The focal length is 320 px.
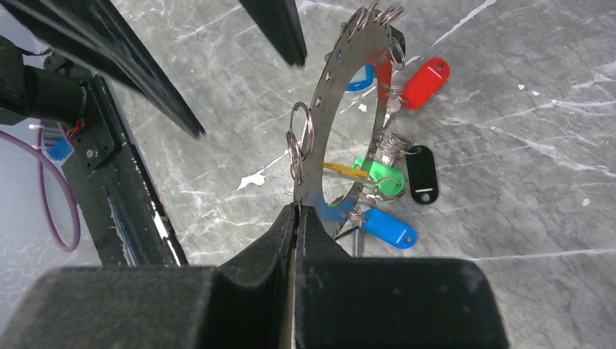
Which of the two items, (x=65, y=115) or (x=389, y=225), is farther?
(x=65, y=115)

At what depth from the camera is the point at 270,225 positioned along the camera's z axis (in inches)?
12.41

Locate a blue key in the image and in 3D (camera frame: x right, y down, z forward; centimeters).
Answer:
(388, 227), at (6.1, 4.5, 25.6)

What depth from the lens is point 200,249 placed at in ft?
1.146

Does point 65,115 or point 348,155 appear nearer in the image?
point 348,155

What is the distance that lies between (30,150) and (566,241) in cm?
64.8

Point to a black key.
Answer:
(421, 174)

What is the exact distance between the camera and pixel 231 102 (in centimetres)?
33.8

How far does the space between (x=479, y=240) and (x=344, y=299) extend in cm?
24.9

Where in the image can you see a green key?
(378,174)

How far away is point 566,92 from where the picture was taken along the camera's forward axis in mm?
224

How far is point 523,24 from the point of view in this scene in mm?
236

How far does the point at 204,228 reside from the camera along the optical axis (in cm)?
34.8

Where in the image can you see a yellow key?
(341, 169)

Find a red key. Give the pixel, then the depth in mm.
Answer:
[425,81], 247 mm

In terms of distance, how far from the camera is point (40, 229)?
0.465 meters

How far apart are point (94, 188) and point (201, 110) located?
0.198 meters

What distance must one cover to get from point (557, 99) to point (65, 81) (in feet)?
1.726

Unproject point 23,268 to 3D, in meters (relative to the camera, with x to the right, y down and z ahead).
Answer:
(-0.445, 0.147, 0.479)

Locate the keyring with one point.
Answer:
(311,131)

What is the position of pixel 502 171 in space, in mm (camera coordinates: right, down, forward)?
(144, -1, 239)

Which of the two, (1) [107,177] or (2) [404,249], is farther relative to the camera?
(1) [107,177]

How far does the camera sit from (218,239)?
0.340 metres
